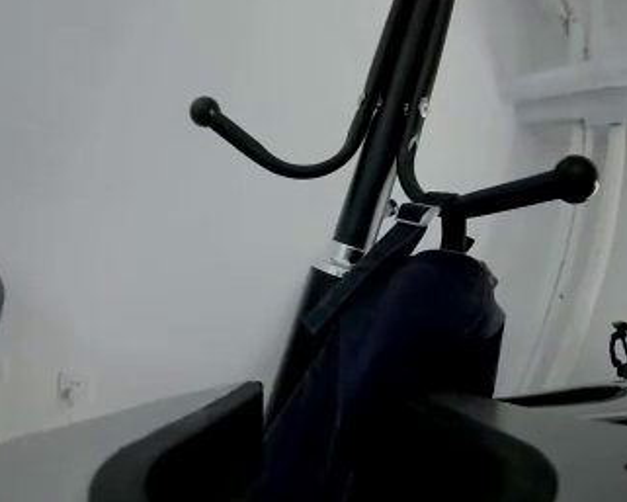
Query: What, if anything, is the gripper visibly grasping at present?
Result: Nothing is clearly grasped
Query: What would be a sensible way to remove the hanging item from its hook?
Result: Lift the strap upwards off the hook
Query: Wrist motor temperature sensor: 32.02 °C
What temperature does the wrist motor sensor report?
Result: 32.02 °C
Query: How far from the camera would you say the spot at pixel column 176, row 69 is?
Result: 0.655m
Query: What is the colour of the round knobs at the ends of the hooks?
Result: Black
